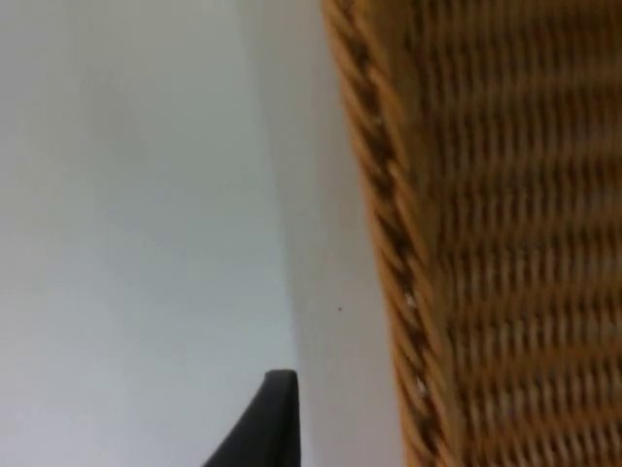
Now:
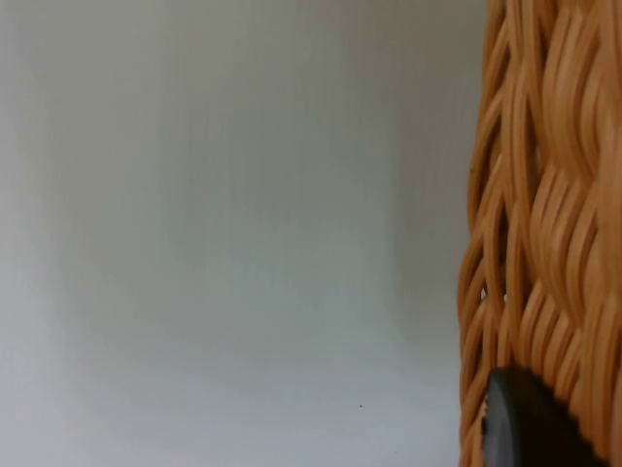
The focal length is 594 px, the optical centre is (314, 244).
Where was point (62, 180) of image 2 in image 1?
out of view
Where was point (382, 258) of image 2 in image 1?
out of view
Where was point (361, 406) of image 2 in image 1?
out of view
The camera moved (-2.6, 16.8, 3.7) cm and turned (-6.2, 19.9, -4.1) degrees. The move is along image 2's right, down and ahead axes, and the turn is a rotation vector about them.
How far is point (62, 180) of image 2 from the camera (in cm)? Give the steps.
In image 1: out of view, so can't triangulate
Depth ≈ 19.8 cm
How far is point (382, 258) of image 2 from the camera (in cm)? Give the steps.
In image 1: out of view, so can't triangulate
Depth ≈ 26.1 cm
